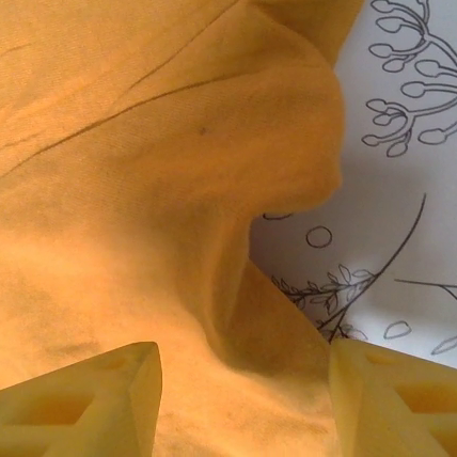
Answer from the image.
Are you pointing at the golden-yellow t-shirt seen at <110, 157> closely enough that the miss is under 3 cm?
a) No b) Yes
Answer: a)
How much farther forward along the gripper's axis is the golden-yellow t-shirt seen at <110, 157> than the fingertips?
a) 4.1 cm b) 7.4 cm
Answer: a)
